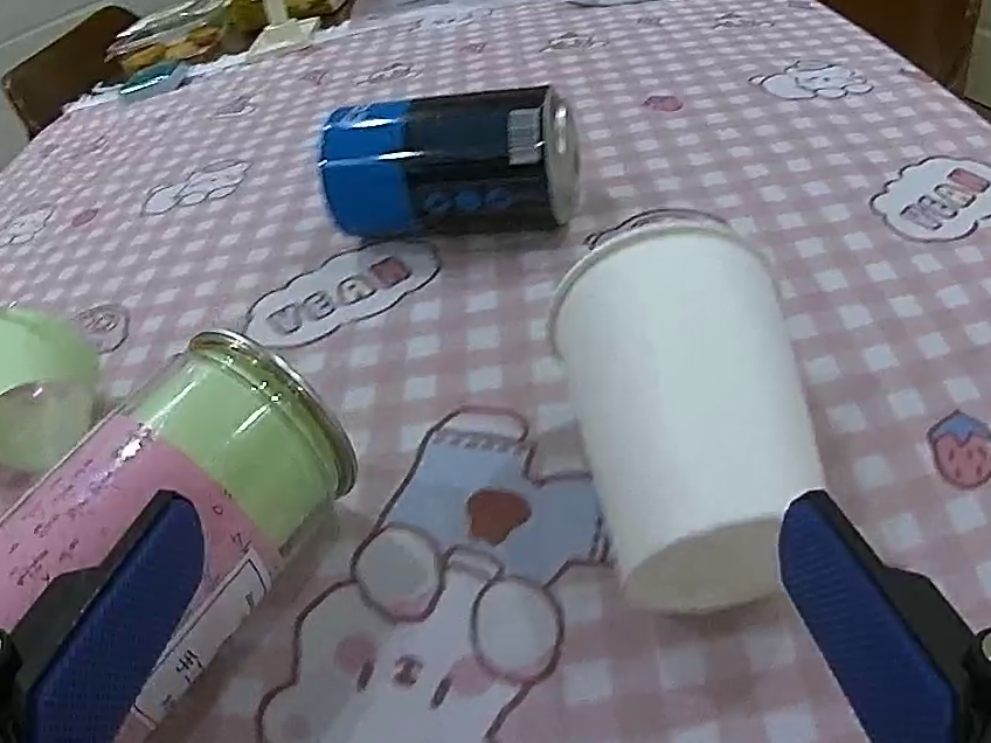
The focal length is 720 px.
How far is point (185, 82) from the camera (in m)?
0.716
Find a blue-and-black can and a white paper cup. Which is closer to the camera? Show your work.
Blue-and-black can: at (493, 159), depth: about 30.5 cm
White paper cup: at (669, 339), depth: about 17.6 cm
Depths: 17.6 < 30.5
Answer: white paper cup
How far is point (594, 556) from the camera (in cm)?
19.7
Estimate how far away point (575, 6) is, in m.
0.666
